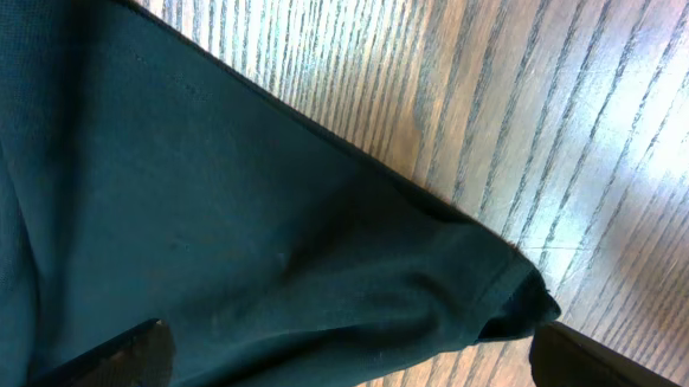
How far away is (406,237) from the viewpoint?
154mm

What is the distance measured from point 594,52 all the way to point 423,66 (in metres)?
0.056

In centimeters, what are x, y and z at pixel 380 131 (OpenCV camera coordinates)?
(1.4, -2.3, 14.4)

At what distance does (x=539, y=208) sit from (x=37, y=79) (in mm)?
189

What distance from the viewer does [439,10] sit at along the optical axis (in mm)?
126

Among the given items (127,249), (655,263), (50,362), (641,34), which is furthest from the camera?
(50,362)

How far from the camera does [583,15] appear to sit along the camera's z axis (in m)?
0.122

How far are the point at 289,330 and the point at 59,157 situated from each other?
0.391ft

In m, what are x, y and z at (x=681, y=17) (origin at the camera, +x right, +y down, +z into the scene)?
(0.106, -0.055, 0.118)

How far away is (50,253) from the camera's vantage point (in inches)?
6.94

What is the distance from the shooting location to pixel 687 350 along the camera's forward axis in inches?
6.38

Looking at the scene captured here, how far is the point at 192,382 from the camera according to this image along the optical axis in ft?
0.668

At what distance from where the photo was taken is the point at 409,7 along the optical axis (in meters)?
0.127

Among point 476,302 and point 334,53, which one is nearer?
point 334,53

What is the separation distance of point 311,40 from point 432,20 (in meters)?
0.042

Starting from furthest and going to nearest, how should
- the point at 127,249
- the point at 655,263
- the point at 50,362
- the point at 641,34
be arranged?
the point at 50,362
the point at 127,249
the point at 655,263
the point at 641,34

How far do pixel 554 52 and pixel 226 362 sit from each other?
19.8cm

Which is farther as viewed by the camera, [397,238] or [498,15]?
[397,238]

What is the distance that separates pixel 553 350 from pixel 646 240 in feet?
0.315

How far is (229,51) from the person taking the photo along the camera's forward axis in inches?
5.52

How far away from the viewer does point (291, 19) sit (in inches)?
5.26

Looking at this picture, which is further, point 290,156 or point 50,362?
point 50,362

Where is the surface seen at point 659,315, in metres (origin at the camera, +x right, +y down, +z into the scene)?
(0.133, 0.052, 0.157)
